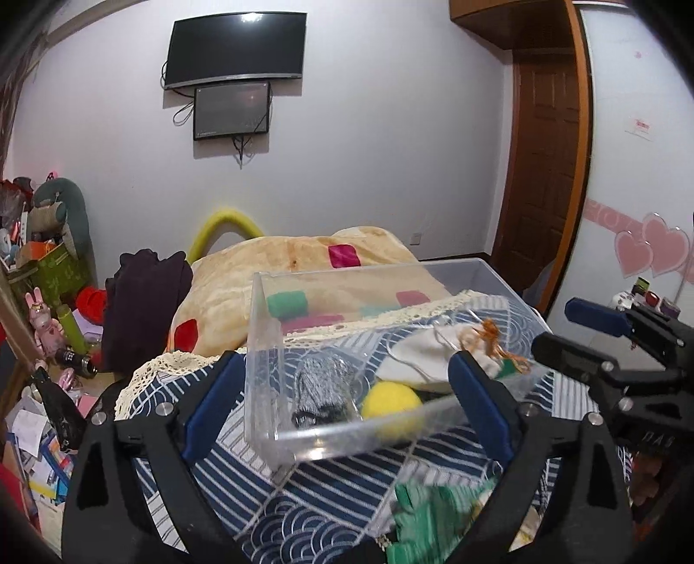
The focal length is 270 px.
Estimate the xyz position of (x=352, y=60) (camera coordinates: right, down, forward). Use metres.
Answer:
(0.030, -1.260, 1.139)

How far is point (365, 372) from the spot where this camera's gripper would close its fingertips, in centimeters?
12.3

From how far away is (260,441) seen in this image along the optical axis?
0.119 m

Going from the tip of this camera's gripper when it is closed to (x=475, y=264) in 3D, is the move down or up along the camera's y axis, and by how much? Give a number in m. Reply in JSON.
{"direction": "up", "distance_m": 0.053}

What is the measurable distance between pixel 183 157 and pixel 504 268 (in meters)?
2.484

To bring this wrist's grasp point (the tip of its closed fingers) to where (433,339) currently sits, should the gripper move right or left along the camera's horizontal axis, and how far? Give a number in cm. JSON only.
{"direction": "right", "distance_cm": 6.7}

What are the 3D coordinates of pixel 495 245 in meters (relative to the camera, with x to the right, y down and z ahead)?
(1.327, -0.314, 2.128)

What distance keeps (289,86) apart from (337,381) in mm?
1465

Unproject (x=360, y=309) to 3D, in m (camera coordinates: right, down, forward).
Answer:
(0.014, 0.031, 0.286)

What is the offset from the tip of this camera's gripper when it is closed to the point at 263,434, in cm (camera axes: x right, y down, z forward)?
(-4.5, 4.9, -0.8)

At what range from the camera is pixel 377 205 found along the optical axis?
1652 millimetres

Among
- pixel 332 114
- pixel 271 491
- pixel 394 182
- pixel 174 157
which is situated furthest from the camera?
pixel 394 182

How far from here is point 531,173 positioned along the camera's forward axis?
160.0cm

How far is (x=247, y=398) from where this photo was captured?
137 mm

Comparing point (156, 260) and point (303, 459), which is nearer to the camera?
point (303, 459)

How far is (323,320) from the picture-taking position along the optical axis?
28.1 centimetres

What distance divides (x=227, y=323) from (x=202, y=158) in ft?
3.614

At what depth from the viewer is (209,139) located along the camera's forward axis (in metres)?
1.099

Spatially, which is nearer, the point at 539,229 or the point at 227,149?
the point at 227,149

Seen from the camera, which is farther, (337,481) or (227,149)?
(227,149)

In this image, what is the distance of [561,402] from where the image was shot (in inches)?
7.79

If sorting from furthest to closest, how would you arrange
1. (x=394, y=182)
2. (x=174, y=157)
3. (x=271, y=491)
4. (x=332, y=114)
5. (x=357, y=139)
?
1. (x=394, y=182)
2. (x=357, y=139)
3. (x=332, y=114)
4. (x=174, y=157)
5. (x=271, y=491)

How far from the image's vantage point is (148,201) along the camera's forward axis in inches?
43.40

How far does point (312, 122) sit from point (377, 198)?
2.057 feet

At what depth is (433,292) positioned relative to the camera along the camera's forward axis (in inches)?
11.80

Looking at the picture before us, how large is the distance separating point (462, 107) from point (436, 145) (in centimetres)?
40.9

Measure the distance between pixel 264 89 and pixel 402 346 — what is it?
1363 mm
